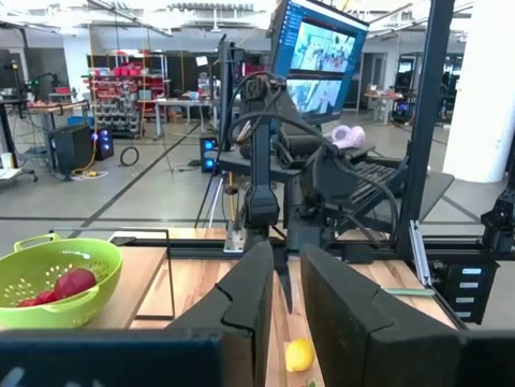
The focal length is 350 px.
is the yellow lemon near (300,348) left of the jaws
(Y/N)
N
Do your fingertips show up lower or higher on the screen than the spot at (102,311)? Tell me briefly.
In the 2D image, the fingertips appear higher than the spot at (102,311).
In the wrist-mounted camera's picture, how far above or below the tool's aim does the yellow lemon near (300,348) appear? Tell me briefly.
Should be 29.0 centimetres down.
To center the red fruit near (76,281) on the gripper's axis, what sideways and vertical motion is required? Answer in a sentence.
It's 24.1 centimetres left and 19.7 centimetres down in the gripper's frame.
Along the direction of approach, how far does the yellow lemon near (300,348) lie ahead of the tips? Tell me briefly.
Around 26.6 centimetres to go.
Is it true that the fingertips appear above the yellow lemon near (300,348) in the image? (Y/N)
Y.
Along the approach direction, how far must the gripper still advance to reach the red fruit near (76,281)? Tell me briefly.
I'd say 28.3 centimetres.
